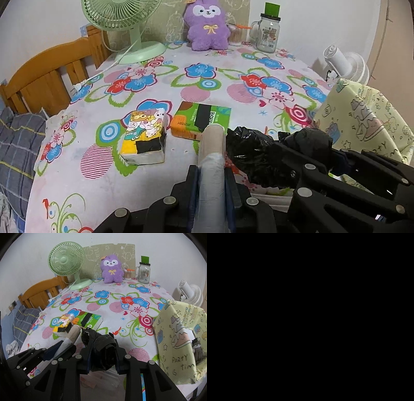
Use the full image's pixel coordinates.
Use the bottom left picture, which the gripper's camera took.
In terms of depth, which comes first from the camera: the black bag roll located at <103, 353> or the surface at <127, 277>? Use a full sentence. Comparing the black bag roll located at <103, 353> with the surface at <127, 277>, the nearer to the camera is the black bag roll located at <103, 353>.
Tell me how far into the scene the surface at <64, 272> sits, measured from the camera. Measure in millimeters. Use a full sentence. The z-distance from the camera to the surface at <64, 272> is 346 mm.
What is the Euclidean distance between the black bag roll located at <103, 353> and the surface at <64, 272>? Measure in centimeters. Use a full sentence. The distance of the black bag roll located at <103, 353> from the surface at <64, 272> is about 46.0 cm.
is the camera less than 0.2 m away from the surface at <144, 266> No.
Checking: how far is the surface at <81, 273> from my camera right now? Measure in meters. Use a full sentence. In camera coordinates, the surface at <81, 273> has a depth of 0.548 m.
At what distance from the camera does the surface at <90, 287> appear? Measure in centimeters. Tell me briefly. The surface at <90, 287> is at a depth of 44.8 cm.
